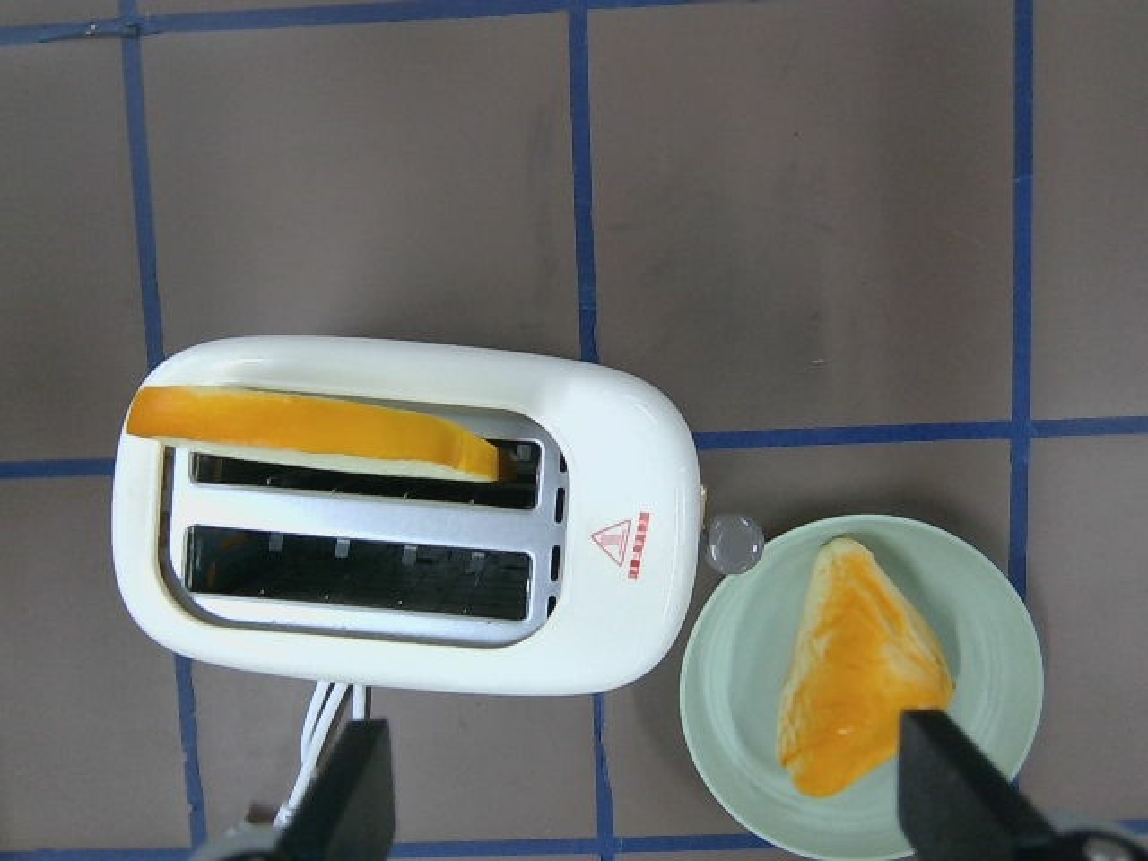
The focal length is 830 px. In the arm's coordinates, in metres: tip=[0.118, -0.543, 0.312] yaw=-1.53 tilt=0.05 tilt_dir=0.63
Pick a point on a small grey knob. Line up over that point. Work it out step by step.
Small grey knob: at (730, 539)
Spot straight below the gripper: (623, 570)
Offset right in the picture ≈ 0.042 m
Offset up in the picture ≈ 0.008 m
Picture right, in the arm's axes = (cos(yaw), sin(yaw)) = (cos(-1.53), sin(-1.53)) = (0.041, -0.999)
Picture up, in the arm's axes = (-sin(yaw), cos(yaw)) = (0.999, 0.041)
Move = offset right × picture right + offset up × picture up = 0.042 × (0.041, -0.999) + 0.008 × (0.999, 0.041) = (0.010, -0.042) m
New position = tip + move = (0.118, -0.543) + (0.010, -0.042) = (0.128, -0.585) m
Length of the move = √(0.010² + (-0.042)²) = 0.043 m
Already lined up (within 0.02 m)? 0.043 ≥ 0.02, so no
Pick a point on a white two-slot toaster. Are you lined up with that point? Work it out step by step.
White two-slot toaster: at (540, 582)
Spot straight below the gripper: (623, 570)
Offset right in the picture ≈ -0.030 m
Offset up in the picture ≈ -0.005 m
Picture right, in the arm's axes = (cos(yaw), sin(yaw)) = (cos(-1.53), sin(-1.53)) = (0.041, -0.999)
Picture up, in the arm's axes = (-sin(yaw), cos(yaw)) = (0.999, 0.041)
Move = offset right × picture right + offset up × picture up = -0.030 × (0.041, -0.999) + (-0.005) × (0.999, 0.041) = (-0.006, 0.030) m
New position = tip + move = (0.118, -0.543) + (-0.006, 0.030) = (0.112, -0.513) m
Length of the move = √((-0.006)² + 0.030²) = 0.031 m
Lined up (within 0.02 m)? 0.031 ≥ 0.02, so no
